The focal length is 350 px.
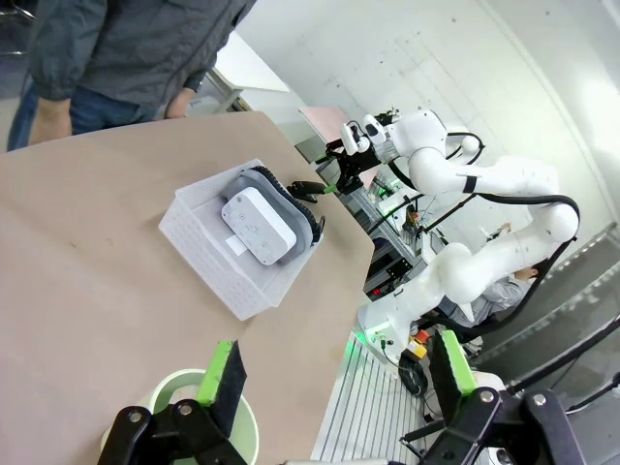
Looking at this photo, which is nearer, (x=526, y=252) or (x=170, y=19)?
(x=170, y=19)

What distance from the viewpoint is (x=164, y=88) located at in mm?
615

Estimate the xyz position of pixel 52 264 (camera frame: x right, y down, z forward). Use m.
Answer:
(-0.293, 0.031, 0.323)

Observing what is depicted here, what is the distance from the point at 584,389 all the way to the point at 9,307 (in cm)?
344.1

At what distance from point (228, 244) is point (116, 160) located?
0.237 meters

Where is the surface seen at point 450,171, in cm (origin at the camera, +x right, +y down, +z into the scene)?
(32.8, -15.4, 76.6)

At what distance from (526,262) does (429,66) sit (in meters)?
2.591

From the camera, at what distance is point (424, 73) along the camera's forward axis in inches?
111.33

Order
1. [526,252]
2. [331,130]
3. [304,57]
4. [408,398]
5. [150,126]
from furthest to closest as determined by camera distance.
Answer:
[304,57], [331,130], [408,398], [526,252], [150,126]

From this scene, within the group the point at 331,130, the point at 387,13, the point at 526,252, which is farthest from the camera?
the point at 387,13

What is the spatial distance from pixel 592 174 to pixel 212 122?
347.6 cm

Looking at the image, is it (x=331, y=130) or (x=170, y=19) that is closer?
(x=170, y=19)

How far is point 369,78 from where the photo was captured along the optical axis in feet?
9.891

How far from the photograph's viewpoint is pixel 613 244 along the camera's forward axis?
9.145ft

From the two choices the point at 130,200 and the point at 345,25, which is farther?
the point at 345,25

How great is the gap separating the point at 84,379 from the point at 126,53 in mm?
495

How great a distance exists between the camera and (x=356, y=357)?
3.024 feet

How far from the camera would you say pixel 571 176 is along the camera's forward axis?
2.684 metres

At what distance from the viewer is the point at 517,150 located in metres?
2.791

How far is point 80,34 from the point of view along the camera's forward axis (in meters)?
0.369

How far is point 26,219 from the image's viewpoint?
319mm

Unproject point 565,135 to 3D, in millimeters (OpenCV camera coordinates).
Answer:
(2339, -942, 2527)

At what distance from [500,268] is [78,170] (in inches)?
37.62
